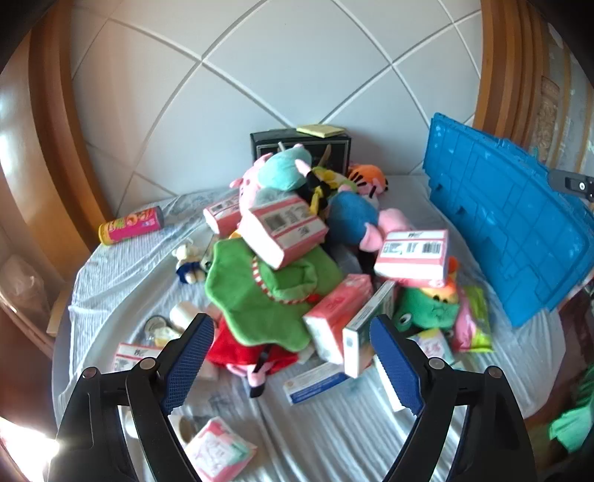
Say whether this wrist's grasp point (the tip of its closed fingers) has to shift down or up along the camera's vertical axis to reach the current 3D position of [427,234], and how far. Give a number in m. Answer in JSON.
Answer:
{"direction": "up", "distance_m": 0.067}

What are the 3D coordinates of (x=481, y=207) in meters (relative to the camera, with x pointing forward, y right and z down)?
(0.392, 0.438, -0.108)

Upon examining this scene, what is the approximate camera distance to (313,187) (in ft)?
1.303

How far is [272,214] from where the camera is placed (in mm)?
330

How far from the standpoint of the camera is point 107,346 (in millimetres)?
323

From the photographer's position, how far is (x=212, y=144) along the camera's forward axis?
64.0cm

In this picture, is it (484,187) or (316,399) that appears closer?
(316,399)

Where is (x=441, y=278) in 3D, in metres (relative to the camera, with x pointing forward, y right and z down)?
(0.285, 0.219, 0.036)

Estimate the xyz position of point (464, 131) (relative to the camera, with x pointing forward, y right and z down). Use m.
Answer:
(0.393, 0.430, -0.307)

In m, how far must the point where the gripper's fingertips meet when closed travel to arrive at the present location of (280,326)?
0.170

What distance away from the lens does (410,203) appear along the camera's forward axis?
2.185 feet

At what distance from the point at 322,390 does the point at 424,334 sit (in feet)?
0.609

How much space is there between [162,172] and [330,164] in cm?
56.0

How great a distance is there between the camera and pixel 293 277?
339mm

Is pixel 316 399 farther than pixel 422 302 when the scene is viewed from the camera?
No

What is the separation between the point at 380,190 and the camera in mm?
625

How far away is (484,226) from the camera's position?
0.387 meters

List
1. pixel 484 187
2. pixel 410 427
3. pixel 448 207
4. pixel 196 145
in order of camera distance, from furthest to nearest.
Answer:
pixel 196 145 > pixel 448 207 > pixel 484 187 > pixel 410 427

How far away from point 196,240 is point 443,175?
0.685m

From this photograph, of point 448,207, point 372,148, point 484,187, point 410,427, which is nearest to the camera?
point 410,427

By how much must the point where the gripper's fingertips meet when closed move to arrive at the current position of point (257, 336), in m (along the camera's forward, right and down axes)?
(0.138, -0.043, 0.067)

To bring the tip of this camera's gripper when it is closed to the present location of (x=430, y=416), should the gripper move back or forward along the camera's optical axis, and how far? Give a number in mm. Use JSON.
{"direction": "back", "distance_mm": 85}

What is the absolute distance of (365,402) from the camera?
0.283m

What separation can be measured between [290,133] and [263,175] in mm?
244

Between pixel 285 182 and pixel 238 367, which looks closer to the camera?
pixel 238 367

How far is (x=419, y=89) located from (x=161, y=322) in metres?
1.047

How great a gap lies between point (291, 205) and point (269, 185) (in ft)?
0.331
